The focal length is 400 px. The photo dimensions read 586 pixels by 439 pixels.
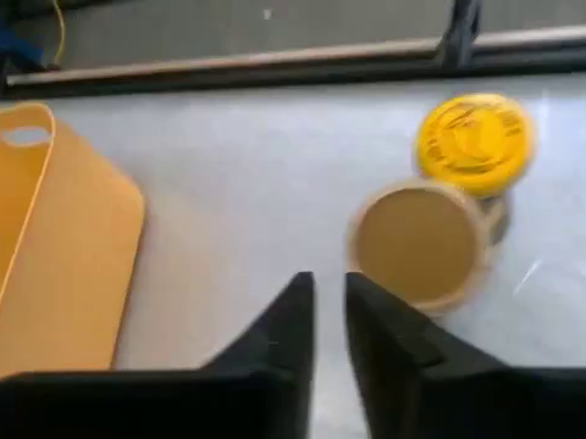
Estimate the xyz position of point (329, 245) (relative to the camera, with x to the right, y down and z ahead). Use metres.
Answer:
(0.027, 0.020, 0.304)

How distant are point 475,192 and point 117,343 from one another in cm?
31.8

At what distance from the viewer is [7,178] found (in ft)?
1.319

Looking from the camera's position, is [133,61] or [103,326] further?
[133,61]

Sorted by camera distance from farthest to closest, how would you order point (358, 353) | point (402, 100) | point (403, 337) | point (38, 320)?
point (402, 100) → point (38, 320) → point (358, 353) → point (403, 337)

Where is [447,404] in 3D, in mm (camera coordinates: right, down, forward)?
(20, 24, 50)

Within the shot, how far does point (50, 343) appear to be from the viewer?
0.282 metres

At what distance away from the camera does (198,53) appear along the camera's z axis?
1.761 meters

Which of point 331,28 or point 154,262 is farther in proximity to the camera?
point 331,28

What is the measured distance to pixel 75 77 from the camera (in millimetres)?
503

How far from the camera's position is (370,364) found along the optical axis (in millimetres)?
81

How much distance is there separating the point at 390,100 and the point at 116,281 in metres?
0.281

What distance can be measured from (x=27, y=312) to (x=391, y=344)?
0.281 m

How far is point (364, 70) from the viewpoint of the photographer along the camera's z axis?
334 millimetres

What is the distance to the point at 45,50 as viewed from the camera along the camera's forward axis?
230.6 cm

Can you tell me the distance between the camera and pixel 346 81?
34.7cm

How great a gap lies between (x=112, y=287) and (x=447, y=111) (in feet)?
0.983
